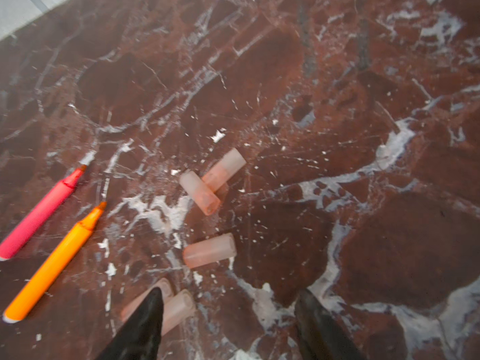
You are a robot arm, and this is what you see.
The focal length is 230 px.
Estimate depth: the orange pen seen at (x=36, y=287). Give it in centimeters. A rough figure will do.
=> 20cm
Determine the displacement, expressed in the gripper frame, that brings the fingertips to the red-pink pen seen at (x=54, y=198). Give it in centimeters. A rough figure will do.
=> Left 18cm, down 4cm, forward 14cm
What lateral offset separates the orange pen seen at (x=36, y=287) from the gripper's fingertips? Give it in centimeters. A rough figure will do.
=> Left 17cm
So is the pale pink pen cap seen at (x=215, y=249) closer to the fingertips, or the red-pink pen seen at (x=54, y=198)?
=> The pale pink pen cap
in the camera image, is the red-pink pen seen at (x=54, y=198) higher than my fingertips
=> Yes
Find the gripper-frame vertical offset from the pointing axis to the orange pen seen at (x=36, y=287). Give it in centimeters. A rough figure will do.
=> Down 9cm
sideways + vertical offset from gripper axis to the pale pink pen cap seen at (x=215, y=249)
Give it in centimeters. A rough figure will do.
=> Left 1cm, down 3cm
